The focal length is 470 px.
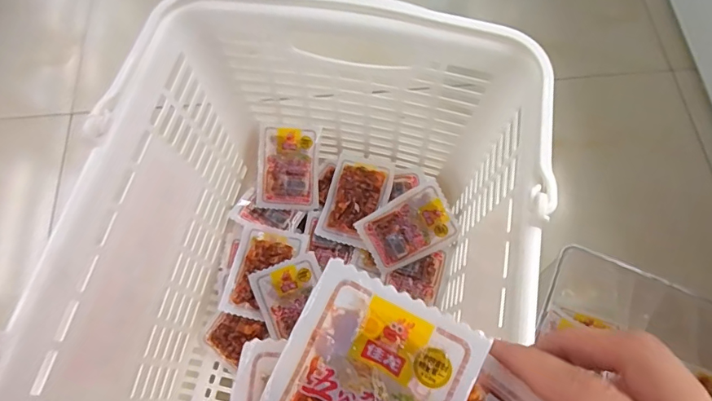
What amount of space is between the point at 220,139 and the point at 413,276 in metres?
0.238

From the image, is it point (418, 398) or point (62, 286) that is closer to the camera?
point (418, 398)

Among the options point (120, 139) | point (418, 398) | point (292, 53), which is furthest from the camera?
point (292, 53)

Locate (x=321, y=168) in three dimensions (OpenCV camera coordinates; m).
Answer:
(-0.039, -0.036, 0.524)

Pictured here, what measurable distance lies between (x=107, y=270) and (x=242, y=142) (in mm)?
208

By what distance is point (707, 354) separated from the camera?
18.07 inches

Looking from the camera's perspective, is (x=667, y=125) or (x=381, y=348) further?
(x=667, y=125)

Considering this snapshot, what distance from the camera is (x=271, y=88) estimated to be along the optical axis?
443 mm

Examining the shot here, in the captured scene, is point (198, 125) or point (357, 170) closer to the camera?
point (198, 125)

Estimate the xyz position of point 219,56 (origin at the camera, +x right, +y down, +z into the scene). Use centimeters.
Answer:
(-11.9, -12.6, 40.9)

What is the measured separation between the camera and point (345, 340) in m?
0.180

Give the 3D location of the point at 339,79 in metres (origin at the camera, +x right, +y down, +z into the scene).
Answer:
(-0.015, -0.109, 0.422)

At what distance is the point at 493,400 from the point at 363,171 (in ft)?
1.070

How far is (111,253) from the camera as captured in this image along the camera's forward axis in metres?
0.344

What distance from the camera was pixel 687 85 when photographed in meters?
0.590

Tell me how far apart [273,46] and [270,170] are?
0.137 meters

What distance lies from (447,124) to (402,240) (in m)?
0.121

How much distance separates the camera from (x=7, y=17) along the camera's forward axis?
0.707m

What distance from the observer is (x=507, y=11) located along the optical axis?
0.676m

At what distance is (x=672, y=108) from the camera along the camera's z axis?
57.6cm

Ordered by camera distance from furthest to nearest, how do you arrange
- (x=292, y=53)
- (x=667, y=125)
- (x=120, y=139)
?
(x=667, y=125) > (x=292, y=53) > (x=120, y=139)

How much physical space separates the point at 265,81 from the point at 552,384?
358 mm

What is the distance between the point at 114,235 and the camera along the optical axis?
0.345 m
